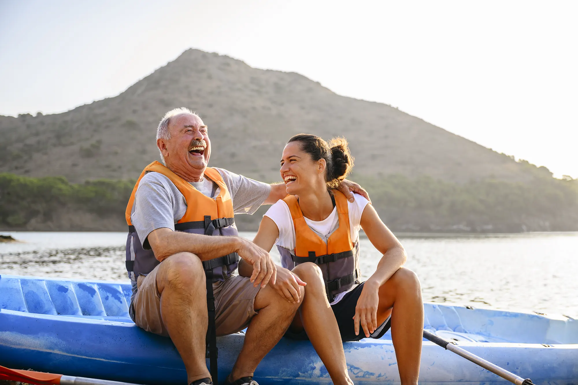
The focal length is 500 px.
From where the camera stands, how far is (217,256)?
247cm

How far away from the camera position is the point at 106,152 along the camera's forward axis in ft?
217

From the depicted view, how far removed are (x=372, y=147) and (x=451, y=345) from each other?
71931 millimetres

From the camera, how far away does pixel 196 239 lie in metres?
2.40

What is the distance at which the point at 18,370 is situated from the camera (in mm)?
2512

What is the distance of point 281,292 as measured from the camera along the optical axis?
7.95 feet

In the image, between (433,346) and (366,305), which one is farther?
(433,346)

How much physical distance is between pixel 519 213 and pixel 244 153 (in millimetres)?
34817

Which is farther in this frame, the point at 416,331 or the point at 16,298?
the point at 16,298

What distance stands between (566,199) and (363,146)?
89.1ft

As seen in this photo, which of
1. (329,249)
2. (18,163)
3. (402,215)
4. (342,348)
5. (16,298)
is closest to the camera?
(342,348)

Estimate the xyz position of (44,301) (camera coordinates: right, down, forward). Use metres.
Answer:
(-1.94, 0.86, 3.98)

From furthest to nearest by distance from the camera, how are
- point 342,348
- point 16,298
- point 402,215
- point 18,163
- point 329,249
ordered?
point 18,163
point 402,215
point 16,298
point 329,249
point 342,348

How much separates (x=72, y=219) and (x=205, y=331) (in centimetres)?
5127

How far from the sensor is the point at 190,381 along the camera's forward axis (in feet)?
7.55

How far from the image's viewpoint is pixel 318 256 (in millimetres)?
2904

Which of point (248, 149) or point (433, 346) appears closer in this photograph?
point (433, 346)

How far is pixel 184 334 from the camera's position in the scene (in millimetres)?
2305

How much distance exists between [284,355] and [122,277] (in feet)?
42.7

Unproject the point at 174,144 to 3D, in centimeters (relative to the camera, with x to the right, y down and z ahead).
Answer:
(-65, -27, 286)

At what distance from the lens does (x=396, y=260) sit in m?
2.69

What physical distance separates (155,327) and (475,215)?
5562cm

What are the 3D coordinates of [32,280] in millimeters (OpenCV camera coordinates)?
(-2054, 705, 4016)
